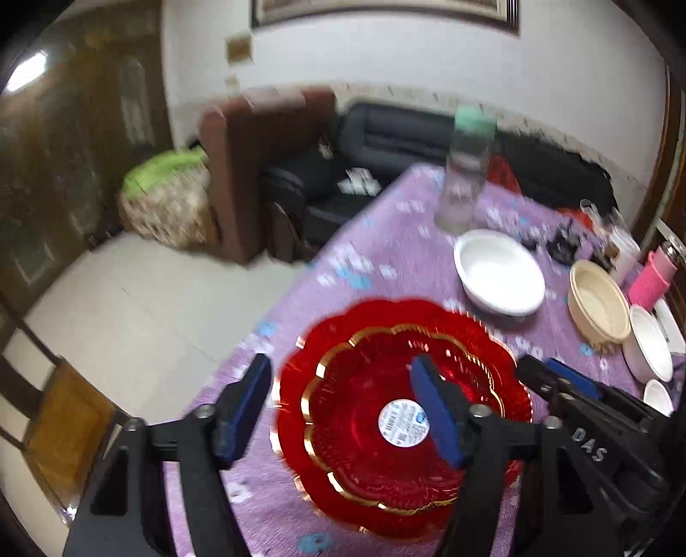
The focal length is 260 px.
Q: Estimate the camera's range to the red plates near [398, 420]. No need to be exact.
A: Approx. 8in.
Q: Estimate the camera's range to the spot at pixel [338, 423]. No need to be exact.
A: Approx. 8in.
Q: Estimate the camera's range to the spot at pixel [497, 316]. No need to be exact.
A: Approx. 11in.
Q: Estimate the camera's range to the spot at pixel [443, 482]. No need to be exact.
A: Approx. 6in.
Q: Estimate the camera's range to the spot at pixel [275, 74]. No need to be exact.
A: Approx. 60in.
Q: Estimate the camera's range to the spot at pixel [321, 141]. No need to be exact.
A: Approx. 59in.
